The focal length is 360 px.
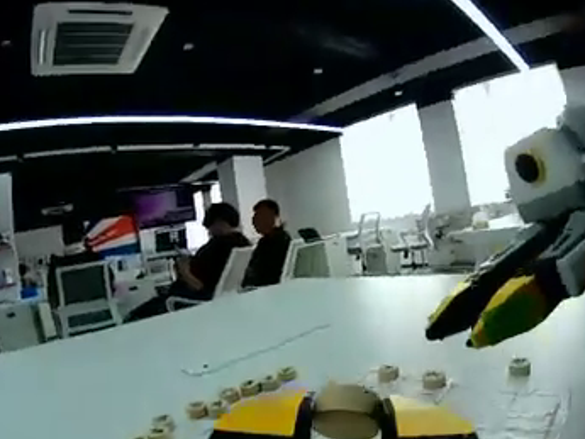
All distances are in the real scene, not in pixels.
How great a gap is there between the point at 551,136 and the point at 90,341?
3.301 ft

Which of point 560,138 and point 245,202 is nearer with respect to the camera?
point 560,138

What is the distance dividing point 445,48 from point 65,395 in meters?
4.474

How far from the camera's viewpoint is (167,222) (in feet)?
10.741

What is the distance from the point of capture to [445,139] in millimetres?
4557

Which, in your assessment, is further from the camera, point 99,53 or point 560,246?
point 99,53

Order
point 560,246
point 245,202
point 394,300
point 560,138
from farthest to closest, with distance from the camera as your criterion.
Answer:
point 245,202 → point 394,300 → point 560,138 → point 560,246

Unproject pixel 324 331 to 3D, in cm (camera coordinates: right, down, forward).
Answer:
(5.8, 20.8, 64.1)

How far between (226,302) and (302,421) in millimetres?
1063

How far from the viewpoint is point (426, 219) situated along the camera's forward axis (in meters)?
4.530

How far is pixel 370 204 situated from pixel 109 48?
4369 mm

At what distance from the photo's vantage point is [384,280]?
1026mm

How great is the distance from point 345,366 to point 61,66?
9.462ft

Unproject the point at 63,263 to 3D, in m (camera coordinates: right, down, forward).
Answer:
(-1.738, 0.304, 2.275)

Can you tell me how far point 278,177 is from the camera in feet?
22.934

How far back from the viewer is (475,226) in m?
2.274

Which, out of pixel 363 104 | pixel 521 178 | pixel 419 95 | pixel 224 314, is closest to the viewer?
pixel 521 178

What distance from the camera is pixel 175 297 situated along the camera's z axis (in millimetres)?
2081

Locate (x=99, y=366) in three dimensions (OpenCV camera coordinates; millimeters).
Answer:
(-389, 280, 585)

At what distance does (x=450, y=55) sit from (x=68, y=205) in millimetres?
6352

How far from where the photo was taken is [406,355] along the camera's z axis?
0.453 m

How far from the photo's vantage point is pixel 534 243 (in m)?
0.214

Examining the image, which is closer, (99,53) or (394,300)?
(394,300)
